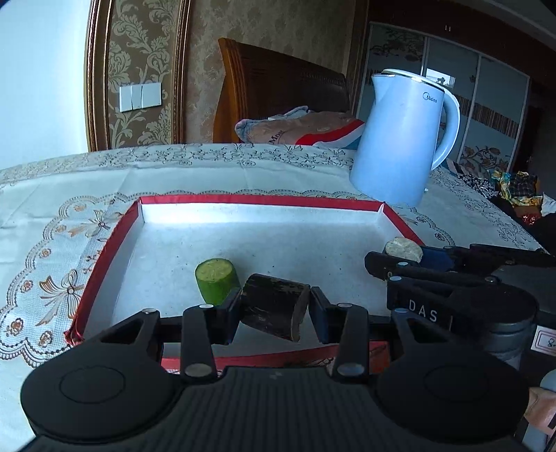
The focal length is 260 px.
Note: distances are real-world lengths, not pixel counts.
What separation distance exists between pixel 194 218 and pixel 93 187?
220 millimetres

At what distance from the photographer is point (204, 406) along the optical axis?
0.046m

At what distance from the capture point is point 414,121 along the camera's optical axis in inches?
14.03

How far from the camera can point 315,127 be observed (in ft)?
4.200

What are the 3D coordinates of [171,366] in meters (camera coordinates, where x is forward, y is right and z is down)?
(0.129, -0.061, 0.080)

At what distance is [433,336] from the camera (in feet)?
0.235

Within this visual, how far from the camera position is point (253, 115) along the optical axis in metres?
1.201

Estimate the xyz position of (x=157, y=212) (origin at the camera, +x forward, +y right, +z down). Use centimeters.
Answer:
(27.9, -13.6, -2.2)

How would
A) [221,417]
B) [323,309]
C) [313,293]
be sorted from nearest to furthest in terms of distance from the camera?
[221,417] → [323,309] → [313,293]

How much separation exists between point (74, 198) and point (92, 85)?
532 millimetres

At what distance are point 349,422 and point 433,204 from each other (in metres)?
0.522

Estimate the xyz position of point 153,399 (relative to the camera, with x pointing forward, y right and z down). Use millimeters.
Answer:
(46, -28, 38)

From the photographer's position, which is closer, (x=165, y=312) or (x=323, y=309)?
(x=323, y=309)

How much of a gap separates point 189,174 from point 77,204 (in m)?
0.194

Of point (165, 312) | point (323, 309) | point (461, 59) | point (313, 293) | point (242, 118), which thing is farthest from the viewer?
point (461, 59)

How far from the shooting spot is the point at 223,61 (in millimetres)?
1041

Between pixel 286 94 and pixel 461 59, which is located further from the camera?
pixel 461 59

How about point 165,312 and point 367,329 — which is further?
point 165,312

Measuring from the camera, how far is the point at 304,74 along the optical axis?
1.573 meters

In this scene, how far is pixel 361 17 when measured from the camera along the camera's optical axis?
2141mm

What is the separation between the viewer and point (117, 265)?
0.678 ft

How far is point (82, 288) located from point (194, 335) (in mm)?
190

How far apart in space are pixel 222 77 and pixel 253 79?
6.00 inches
